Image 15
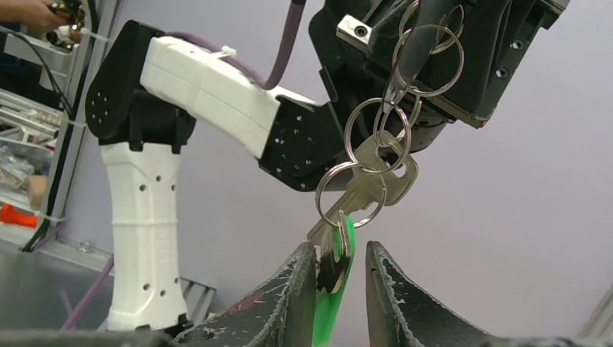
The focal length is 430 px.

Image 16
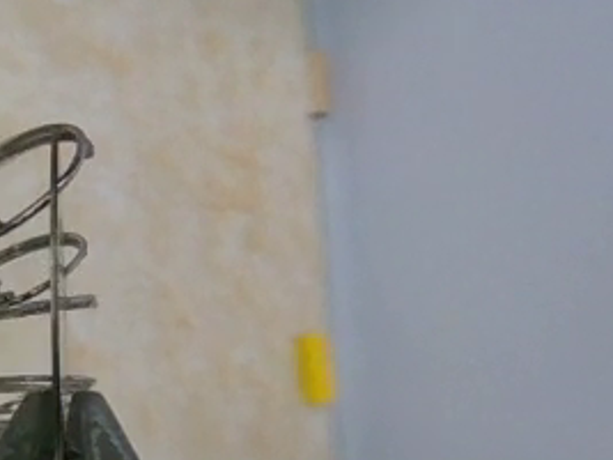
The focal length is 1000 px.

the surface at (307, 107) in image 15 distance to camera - 309 millimeters
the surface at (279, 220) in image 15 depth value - 770 millimeters
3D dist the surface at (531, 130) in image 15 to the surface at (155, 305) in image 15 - 626 millimeters
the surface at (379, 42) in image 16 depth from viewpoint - 811 millimeters
